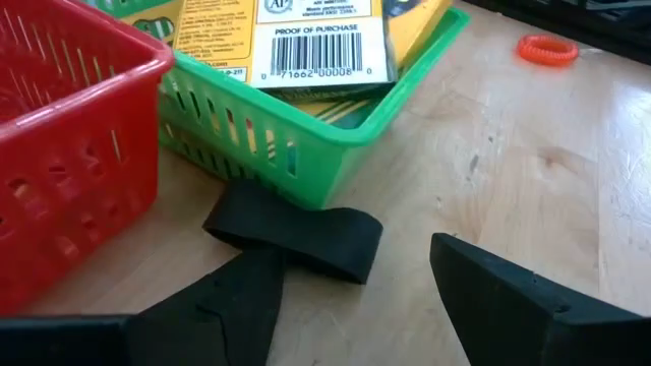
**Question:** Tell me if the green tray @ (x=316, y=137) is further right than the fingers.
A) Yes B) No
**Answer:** B) No

